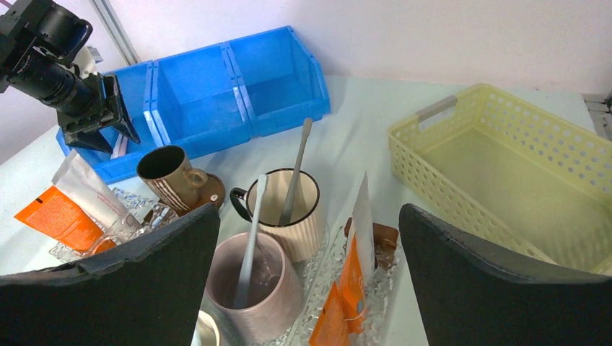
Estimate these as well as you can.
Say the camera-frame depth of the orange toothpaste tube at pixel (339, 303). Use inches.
About 9.4 inches.
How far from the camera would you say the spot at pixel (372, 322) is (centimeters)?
About 32.6 centimeters.
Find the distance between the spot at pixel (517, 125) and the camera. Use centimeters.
About 48.7 centimeters.
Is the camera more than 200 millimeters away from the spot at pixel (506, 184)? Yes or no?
Yes.
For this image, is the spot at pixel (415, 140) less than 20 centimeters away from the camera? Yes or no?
No.
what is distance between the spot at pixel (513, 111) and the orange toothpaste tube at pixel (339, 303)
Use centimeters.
About 43.6 centimeters.
